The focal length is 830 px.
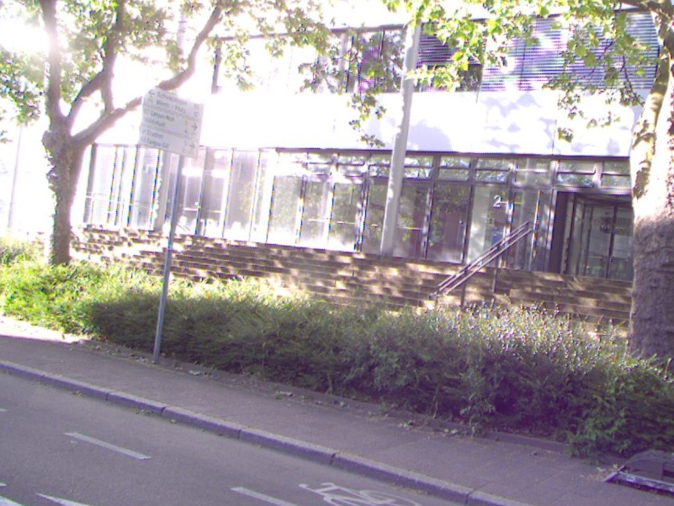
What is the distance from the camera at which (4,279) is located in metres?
14.3

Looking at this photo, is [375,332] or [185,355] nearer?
[375,332]

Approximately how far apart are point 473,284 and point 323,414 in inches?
367

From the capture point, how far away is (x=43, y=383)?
994 cm

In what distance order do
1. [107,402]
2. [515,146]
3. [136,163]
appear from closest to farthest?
1. [107,402]
2. [515,146]
3. [136,163]

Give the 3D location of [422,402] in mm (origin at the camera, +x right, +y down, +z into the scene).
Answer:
(982, 1630, 9286)

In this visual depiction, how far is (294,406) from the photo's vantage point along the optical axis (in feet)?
31.3

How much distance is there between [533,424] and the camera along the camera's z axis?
8669 mm

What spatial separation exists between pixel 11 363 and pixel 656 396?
25.2ft

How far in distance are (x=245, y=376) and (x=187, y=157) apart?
3.01m

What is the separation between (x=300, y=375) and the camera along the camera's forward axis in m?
10.4

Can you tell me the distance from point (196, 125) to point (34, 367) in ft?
12.1

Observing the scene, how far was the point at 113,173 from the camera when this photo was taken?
33.2m

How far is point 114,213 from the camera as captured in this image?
3502cm

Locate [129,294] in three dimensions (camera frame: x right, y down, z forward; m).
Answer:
(-3.15, 0.62, 12.98)

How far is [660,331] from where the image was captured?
832cm

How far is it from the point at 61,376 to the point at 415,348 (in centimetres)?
421

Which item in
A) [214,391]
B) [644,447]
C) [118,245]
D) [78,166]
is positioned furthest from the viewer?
[118,245]

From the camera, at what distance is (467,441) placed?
8456 millimetres

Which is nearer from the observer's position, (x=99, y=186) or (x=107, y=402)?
(x=107, y=402)

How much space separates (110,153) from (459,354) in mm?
27818

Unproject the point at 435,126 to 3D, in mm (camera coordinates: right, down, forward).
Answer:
(2943, -3570, 24466)

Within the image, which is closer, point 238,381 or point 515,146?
point 238,381
